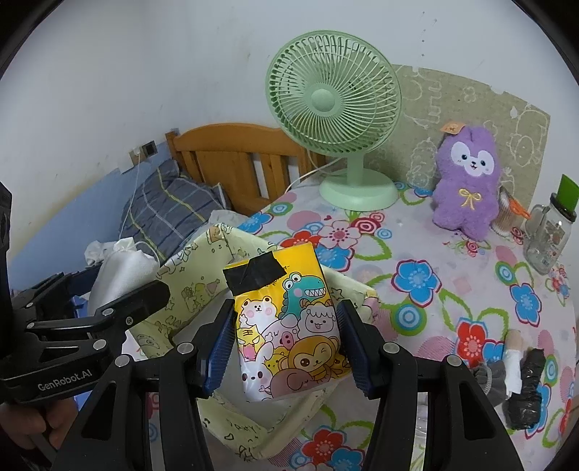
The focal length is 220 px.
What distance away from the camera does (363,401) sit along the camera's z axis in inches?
6.77

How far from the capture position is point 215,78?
23.92 inches

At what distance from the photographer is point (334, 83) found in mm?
235

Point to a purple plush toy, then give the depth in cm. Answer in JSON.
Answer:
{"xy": [466, 184], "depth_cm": 27.6}

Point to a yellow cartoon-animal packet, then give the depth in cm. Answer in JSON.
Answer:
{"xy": [285, 319], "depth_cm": 10.0}

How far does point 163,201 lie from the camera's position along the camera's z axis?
0.87 m

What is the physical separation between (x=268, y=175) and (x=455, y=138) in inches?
22.94

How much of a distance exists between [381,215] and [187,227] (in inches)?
26.92

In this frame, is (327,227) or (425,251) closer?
(425,251)

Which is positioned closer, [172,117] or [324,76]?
[324,76]

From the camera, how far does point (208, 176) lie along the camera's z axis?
3.234ft

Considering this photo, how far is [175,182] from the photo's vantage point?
0.96 m

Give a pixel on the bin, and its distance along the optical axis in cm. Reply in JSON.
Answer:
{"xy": [203, 286], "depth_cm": 25.6}

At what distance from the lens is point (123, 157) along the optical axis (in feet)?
2.91

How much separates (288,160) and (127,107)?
3.267 ft

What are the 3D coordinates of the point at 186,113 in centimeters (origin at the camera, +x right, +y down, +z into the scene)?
(-48.2, -64.1, 83.9)

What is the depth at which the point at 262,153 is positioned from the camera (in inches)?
26.84

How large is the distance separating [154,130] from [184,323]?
1.23 metres

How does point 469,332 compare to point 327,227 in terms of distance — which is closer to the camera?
point 469,332

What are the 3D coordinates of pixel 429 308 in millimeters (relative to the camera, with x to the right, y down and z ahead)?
(178, 76, 234)
